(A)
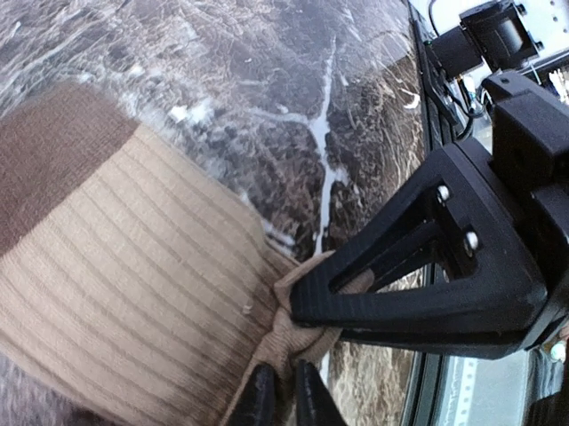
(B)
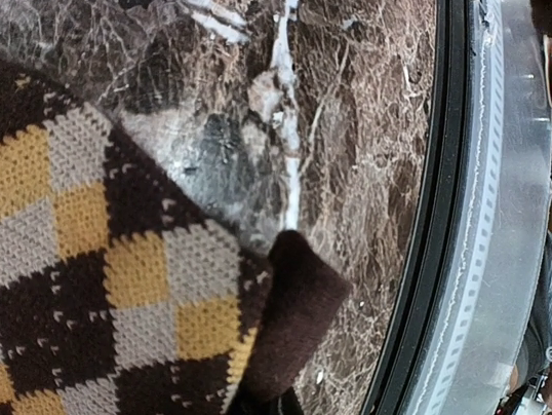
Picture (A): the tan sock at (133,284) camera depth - 8 cm
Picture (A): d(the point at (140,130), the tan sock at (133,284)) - 5 cm
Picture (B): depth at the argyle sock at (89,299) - 6 cm
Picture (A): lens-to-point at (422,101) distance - 27 cm
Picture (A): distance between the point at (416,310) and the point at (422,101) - 27 cm
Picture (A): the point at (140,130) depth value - 9 cm
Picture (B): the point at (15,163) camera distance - 5 cm
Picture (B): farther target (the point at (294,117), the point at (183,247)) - the point at (294,117)
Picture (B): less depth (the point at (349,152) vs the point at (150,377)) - the point at (150,377)
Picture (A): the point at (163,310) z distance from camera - 8 cm
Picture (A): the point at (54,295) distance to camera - 6 cm
